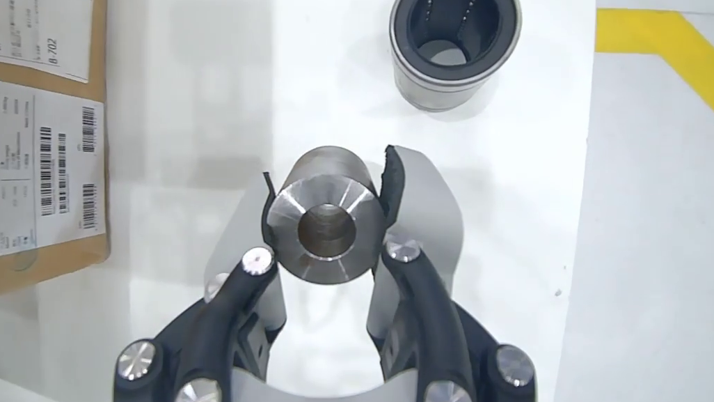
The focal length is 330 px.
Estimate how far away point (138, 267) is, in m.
0.255
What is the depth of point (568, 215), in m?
0.184
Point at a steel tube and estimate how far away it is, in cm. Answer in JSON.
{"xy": [328, 230], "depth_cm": 10.3}
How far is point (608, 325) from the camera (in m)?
0.693
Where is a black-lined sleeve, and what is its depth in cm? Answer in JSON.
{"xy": [452, 40], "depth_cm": 18.9}
